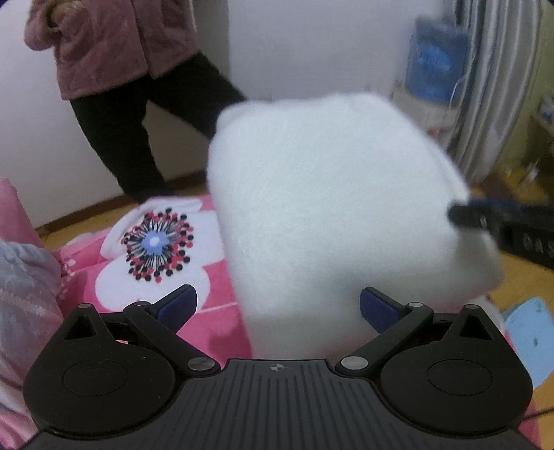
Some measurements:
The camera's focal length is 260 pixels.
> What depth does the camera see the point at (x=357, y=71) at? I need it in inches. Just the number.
37
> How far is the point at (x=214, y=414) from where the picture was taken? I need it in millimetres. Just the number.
42
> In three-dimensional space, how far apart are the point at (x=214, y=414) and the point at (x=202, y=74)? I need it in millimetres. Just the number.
730
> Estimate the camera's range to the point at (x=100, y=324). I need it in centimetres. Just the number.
7
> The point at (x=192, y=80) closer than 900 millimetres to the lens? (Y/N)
Y.
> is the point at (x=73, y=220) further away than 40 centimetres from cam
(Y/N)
Y.
